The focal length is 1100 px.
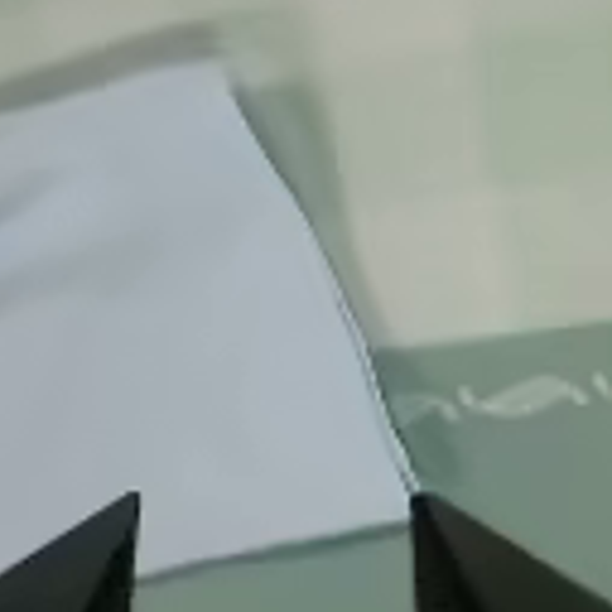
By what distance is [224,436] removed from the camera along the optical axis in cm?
34.0

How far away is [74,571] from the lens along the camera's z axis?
15.5cm

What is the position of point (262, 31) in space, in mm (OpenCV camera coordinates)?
(-12, -75, 300)

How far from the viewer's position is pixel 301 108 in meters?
0.302

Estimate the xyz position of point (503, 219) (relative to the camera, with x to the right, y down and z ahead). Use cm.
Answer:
(5.1, -2.3, 29.0)

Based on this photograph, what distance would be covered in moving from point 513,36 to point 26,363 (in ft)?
0.614

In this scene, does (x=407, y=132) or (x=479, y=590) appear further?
(x=407, y=132)

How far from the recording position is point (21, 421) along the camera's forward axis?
36.9 cm

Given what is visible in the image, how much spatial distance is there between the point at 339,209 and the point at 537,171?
5.5 centimetres

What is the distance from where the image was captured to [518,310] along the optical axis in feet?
0.968

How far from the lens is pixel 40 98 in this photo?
33.1cm

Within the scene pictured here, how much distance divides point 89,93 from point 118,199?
0.106ft

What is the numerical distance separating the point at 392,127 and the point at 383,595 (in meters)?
0.141

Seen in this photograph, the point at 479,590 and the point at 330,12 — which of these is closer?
the point at 479,590

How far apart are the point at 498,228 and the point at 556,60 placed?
0.148 ft

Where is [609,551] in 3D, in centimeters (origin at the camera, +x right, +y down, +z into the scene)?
(8.3, 6.7, 30.4)

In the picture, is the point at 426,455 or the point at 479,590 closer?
the point at 479,590

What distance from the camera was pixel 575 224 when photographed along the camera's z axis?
0.929ft

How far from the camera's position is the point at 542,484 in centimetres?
30.6

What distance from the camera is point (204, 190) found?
31.9cm

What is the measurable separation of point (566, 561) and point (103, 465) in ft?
0.489
